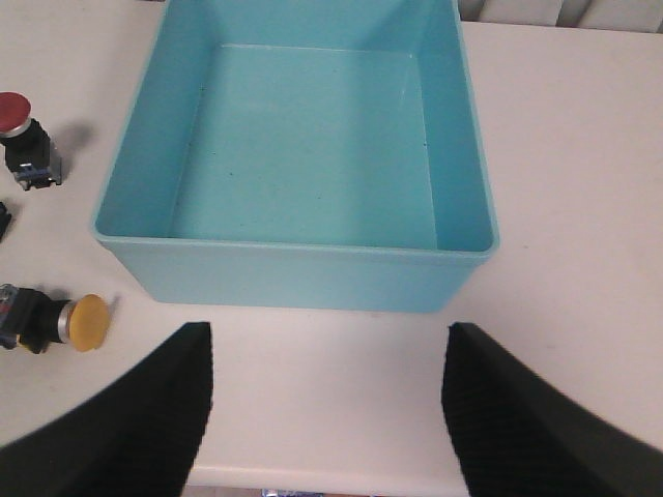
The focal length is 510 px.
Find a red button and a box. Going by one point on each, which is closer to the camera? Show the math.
Red button: at (27, 135), depth ~ 39.4 cm
Box: at (300, 274), depth ~ 32.5 cm
Depths: 32.5 < 39.4
Answer: box
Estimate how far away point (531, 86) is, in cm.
51.9
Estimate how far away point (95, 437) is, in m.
0.069
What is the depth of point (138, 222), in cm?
35.4
